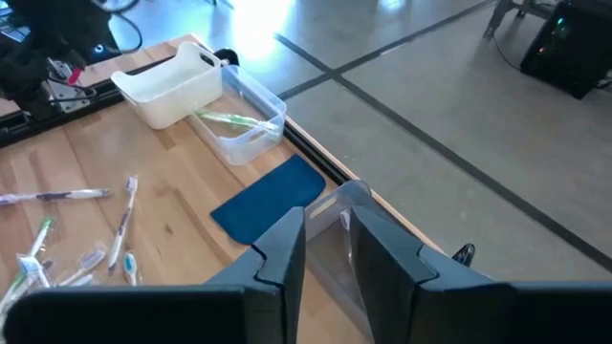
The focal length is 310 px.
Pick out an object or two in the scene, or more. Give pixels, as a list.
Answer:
- clear bin [243,124]

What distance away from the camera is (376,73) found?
224.0 centimetres

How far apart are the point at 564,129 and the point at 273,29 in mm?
2222

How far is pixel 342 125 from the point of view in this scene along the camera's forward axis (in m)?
1.879

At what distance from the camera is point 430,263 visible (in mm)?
67

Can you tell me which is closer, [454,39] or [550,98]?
[550,98]

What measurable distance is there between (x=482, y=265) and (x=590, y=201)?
787 millimetres

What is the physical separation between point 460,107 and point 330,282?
6.400 feet

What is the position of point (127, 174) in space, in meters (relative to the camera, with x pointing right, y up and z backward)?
(-0.324, -0.009, -0.568)

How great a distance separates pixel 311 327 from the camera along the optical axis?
41.7 centimetres

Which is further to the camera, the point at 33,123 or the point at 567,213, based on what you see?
the point at 567,213

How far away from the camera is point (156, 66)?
0.688m

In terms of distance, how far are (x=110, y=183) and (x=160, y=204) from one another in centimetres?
11.0

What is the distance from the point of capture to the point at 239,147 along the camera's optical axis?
557 millimetres

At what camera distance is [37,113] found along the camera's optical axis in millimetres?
608

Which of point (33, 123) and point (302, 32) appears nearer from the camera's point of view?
point (33, 123)

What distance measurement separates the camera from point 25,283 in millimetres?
433

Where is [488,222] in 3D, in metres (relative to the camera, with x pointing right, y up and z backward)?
(0.891, -0.256, -1.499)
